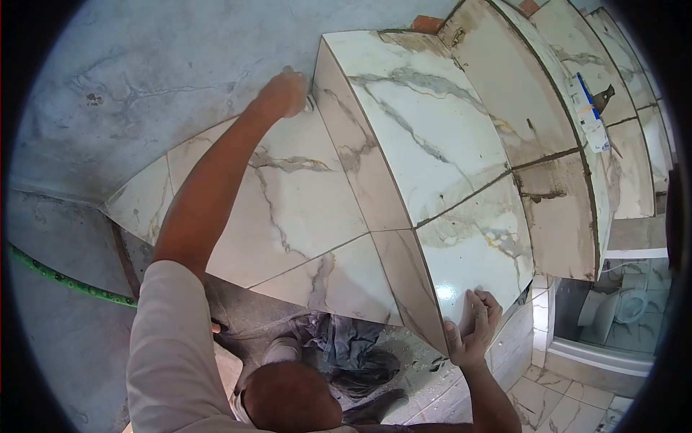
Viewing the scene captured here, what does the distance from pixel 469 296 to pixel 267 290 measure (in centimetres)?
39.3

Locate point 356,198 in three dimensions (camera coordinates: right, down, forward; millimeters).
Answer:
(24, -48, 481)

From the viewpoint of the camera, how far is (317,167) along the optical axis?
1.558ft

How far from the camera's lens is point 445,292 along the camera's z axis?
0.307 m

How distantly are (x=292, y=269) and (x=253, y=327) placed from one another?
0.847 ft

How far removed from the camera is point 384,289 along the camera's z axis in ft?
1.609

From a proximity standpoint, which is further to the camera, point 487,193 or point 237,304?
point 237,304

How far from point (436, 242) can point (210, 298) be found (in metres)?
0.578

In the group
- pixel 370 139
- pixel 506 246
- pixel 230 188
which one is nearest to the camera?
pixel 230 188

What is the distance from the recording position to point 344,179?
1.590 ft

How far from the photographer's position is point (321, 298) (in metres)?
0.458

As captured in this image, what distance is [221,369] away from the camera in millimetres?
442

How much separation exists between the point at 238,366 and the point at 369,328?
38.4 centimetres

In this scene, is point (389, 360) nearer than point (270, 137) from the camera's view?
No

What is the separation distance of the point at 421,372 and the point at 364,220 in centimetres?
60.9

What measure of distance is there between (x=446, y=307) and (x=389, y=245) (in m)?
0.162

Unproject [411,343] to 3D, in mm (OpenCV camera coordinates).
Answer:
(215, 399, 621)

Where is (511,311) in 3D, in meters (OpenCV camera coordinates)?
(0.769, 0.422, 0.751)

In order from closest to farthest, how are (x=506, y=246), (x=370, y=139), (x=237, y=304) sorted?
1. (x=370, y=139)
2. (x=506, y=246)
3. (x=237, y=304)

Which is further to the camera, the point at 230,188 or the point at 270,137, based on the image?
the point at 270,137

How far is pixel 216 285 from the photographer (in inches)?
20.16

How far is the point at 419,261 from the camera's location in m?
0.322

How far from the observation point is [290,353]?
0.493 meters
